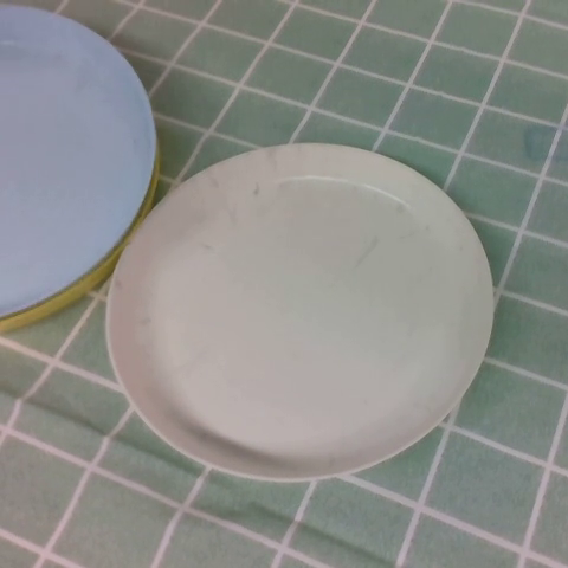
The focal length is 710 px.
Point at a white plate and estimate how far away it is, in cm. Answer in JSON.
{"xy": [301, 308], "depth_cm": 37.3}
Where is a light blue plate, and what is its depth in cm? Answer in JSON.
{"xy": [77, 127], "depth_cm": 43.0}
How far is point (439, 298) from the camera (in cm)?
37.4
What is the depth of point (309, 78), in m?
0.455
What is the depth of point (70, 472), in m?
0.333
